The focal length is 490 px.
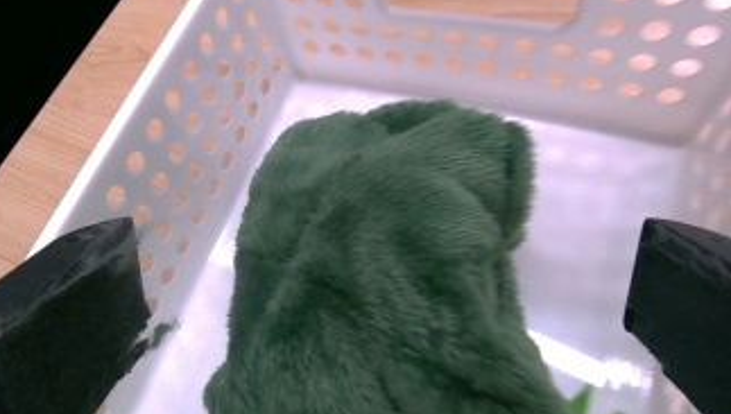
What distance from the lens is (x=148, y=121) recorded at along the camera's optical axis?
0.182m

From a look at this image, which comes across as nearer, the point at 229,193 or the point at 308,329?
the point at 308,329

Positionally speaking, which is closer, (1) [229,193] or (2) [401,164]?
(2) [401,164]

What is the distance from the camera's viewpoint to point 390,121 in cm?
16.0

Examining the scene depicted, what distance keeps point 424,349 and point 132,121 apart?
0.434 ft

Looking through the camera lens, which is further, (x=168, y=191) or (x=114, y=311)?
(x=168, y=191)

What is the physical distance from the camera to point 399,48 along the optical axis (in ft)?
0.753

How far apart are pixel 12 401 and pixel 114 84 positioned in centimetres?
29.3

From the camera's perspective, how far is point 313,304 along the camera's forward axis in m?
0.127

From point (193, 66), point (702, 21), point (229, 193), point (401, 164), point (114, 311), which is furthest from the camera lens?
point (229, 193)

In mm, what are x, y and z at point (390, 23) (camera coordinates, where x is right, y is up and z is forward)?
(11, 82, 220)

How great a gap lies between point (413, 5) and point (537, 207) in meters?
0.139

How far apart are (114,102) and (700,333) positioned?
0.312 m

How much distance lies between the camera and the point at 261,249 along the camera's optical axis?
151mm

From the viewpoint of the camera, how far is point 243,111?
228 mm

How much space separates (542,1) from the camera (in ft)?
0.859

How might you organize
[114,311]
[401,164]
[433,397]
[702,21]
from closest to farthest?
1. [114,311]
2. [433,397]
3. [401,164]
4. [702,21]

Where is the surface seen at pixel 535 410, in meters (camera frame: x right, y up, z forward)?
(0.038, -0.046, 0.113)

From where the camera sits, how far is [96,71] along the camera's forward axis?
312 millimetres

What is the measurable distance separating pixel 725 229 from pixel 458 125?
3.90 inches

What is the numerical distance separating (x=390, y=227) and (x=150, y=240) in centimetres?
11.3

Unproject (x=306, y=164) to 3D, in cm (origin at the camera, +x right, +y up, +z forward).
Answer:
(-1.9, 1.4, 15.9)

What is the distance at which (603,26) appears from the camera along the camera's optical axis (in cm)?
18.7
